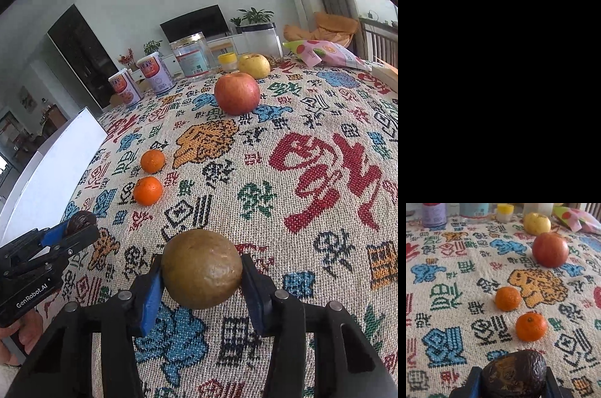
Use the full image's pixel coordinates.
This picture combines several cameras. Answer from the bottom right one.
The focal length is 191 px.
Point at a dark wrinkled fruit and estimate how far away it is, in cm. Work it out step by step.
Pixel: (513, 381)
Endpoints: (481, 380), (544, 380)
Apparent size = 544 − 481 = 63 px
Actual size ≈ 3.7 cm
Depth = focal length × actual size / apparent size = 191 × 3.7 / 63 = 11.2 cm
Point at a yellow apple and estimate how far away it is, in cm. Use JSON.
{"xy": [537, 223], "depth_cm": 40.2}
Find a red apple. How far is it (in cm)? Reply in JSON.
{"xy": [550, 249], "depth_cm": 30.1}
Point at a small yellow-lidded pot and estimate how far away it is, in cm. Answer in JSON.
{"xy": [505, 210], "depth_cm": 45.3}
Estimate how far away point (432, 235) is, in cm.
37.5
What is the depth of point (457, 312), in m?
0.23
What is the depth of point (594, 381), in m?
0.19
